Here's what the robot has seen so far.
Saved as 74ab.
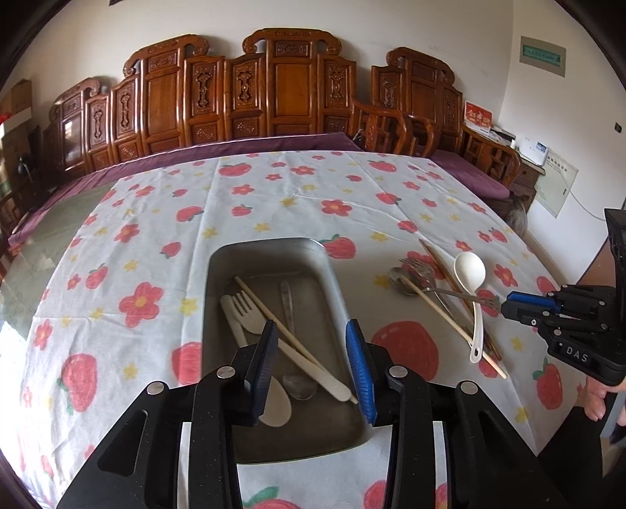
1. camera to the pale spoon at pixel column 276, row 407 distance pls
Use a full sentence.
The camera sees the pale spoon at pixel column 276, row 407 at a depth of 166mm.
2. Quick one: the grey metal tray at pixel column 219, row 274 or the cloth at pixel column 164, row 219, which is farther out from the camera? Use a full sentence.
Between the grey metal tray at pixel column 219, row 274 and the cloth at pixel column 164, row 219, the one that lies farther from the camera is the cloth.
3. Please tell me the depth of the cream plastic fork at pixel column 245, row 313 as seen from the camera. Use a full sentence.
The estimated depth of the cream plastic fork at pixel column 245, row 313 from the camera is 236mm.
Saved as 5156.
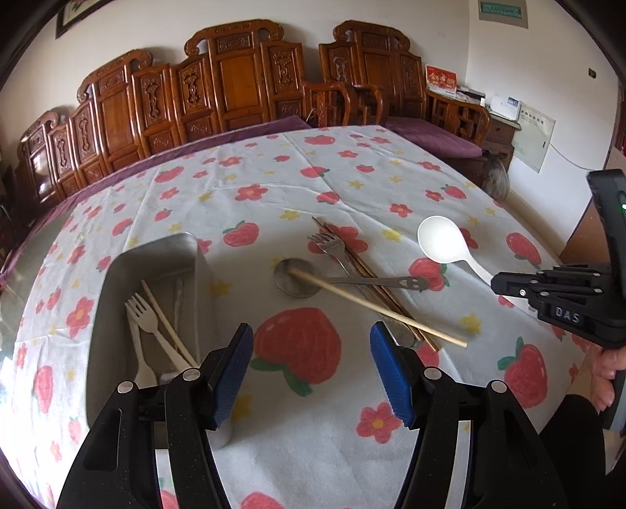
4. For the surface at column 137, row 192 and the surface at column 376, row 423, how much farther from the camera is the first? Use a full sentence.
Relative to the surface at column 376, row 423, the surface at column 137, row 192 is further back by 275mm.
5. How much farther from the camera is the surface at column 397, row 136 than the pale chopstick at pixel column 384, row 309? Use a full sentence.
The additional distance from the camera to the surface at column 397, row 136, beyond the pale chopstick at pixel column 384, row 309, is 373mm.
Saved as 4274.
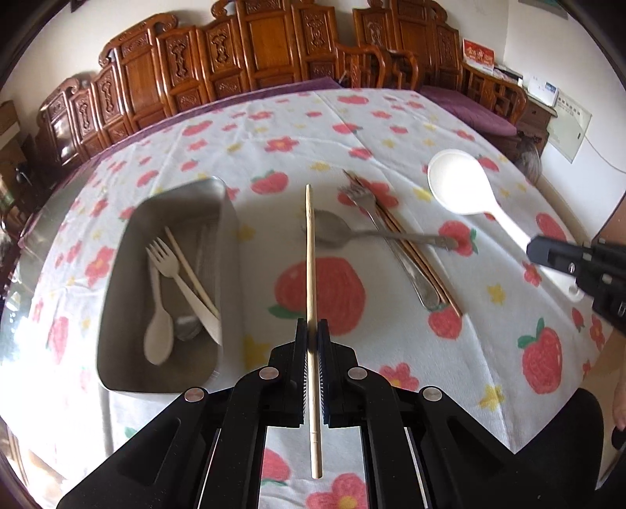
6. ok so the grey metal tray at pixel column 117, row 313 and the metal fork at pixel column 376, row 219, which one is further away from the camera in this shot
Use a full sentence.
In terms of distance to the camera, between the grey metal tray at pixel column 117, row 313 and the metal fork at pixel column 376, row 219 the larger belongs to the metal fork.
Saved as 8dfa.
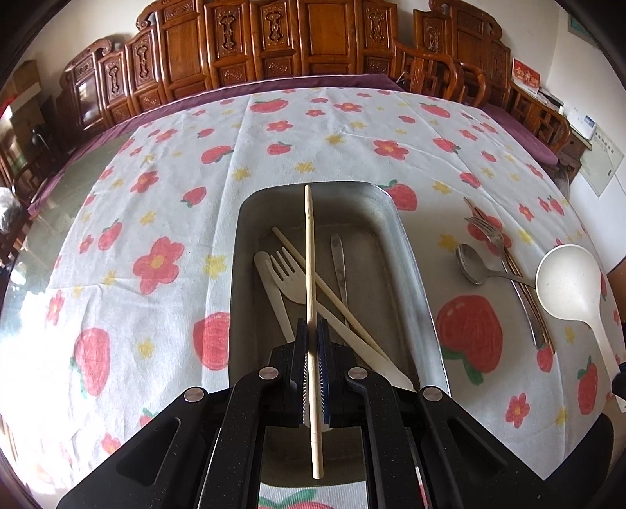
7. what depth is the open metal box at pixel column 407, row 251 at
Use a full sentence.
The camera depth at the open metal box at pixel column 407, row 251 is 159mm.
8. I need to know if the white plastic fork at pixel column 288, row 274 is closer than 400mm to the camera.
Yes
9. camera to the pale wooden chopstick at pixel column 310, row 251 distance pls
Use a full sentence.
As far as I can tell, the pale wooden chopstick at pixel column 310, row 251 is 149mm from the camera.
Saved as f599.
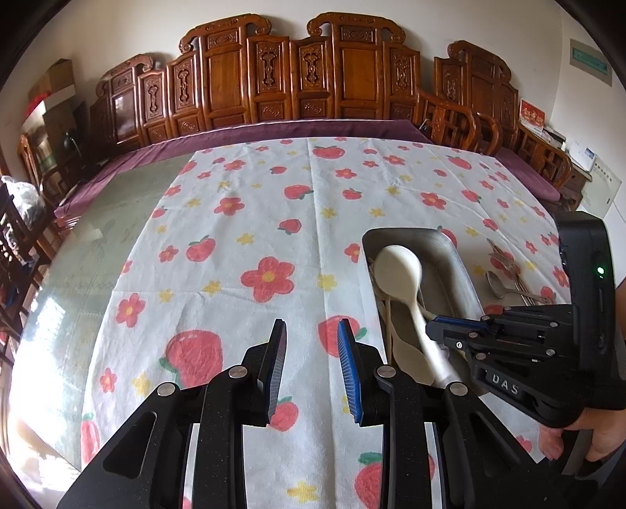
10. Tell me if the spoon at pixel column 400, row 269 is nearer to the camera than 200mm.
No
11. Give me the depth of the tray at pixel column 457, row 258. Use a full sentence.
The depth of the tray at pixel column 457, row 258 is 252mm.
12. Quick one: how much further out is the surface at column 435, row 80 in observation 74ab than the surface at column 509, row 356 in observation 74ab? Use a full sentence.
Behind the surface at column 509, row 356 in observation 74ab, at a greater camera distance, sits the surface at column 435, row 80 in observation 74ab, by 812mm.
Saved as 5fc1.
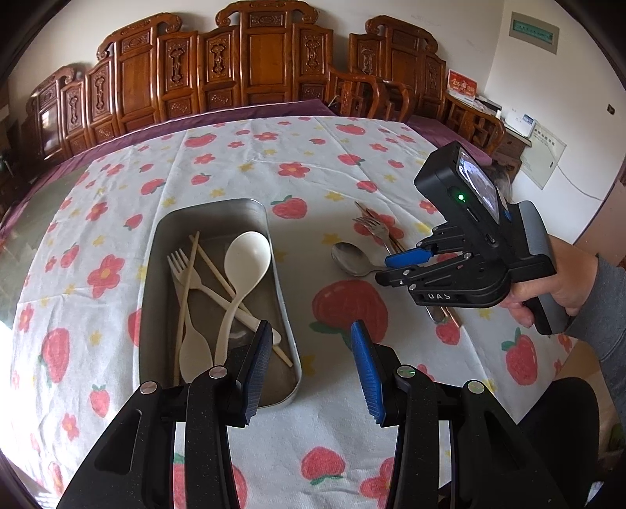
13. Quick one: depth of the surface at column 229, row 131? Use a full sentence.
From the viewpoint of this photo, the surface at column 229, row 131 is 499mm away.
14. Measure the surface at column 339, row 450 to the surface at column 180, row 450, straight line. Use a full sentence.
The distance of the surface at column 339, row 450 from the surface at column 180, row 450 is about 135mm.
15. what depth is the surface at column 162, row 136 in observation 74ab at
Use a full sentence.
Measured from the camera, the surface at column 162, row 136 in observation 74ab is 959mm away.
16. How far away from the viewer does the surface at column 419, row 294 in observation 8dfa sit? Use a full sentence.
Measured from the camera, the surface at column 419, row 294 in observation 8dfa is 143mm away.
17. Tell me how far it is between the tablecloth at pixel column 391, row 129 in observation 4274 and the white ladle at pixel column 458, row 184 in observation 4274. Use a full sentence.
A straight line from the tablecloth at pixel column 391, row 129 in observation 4274 to the white ladle at pixel column 458, row 184 in observation 4274 would be 275mm long.
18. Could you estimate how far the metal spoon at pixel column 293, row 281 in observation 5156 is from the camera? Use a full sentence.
The camera is separated from the metal spoon at pixel column 293, row 281 in observation 5156 by 252mm.
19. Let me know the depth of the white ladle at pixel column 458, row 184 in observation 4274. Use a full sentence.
The camera sees the white ladle at pixel column 458, row 184 in observation 4274 at a depth of 169mm.
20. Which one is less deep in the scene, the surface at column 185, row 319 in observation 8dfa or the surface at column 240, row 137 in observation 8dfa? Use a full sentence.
Between the surface at column 240, row 137 in observation 8dfa and the surface at column 185, row 319 in observation 8dfa, the nearer to the camera turns out to be the surface at column 185, row 319 in observation 8dfa.
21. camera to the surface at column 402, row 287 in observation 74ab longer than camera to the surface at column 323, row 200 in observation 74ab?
No
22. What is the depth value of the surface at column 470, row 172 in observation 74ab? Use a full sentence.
From the lens, the surface at column 470, row 172 in observation 74ab is about 957mm away.
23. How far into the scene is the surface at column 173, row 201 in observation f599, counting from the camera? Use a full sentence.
From where the picture was taken, the surface at column 173, row 201 in observation f599 is about 426mm away.
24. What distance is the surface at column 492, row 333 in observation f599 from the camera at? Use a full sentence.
The z-distance from the camera to the surface at column 492, row 333 in observation f599 is 140mm.
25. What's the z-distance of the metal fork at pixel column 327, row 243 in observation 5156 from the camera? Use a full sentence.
The metal fork at pixel column 327, row 243 in observation 5156 has a depth from the camera of 267mm.
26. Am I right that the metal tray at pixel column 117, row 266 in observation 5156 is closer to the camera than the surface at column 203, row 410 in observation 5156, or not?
No
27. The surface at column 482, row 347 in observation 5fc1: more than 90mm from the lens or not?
Yes
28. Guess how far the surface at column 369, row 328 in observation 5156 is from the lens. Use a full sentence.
The surface at column 369, row 328 in observation 5156 is at a depth of 213mm.
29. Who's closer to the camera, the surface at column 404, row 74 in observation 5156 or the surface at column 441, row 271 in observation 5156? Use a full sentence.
From the camera's viewpoint, the closer of the surface at column 404, row 74 in observation 5156 and the surface at column 441, row 271 in observation 5156 is the surface at column 441, row 271 in observation 5156.
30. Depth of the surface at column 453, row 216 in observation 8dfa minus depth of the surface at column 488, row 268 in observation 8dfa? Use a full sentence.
The difference in camera distance, the surface at column 453, row 216 in observation 8dfa minus the surface at column 488, row 268 in observation 8dfa, is 36mm.
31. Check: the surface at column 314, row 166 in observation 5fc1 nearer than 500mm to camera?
Yes
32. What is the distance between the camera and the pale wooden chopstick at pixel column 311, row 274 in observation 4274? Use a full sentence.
From the lens, the pale wooden chopstick at pixel column 311, row 274 in observation 4274 is about 145mm away.
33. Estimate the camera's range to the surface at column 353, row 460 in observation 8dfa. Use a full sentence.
The camera sees the surface at column 353, row 460 in observation 8dfa at a depth of 128mm.
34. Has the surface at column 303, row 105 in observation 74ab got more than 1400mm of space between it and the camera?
No
